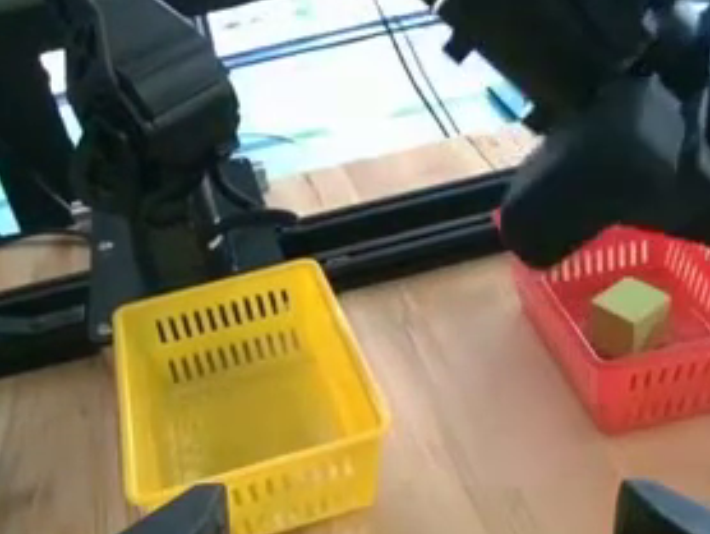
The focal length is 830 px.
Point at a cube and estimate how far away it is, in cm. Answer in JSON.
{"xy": [629, 310], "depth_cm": 42.9}
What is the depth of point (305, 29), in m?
3.416
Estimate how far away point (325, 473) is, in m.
0.360
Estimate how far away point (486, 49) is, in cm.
30.6
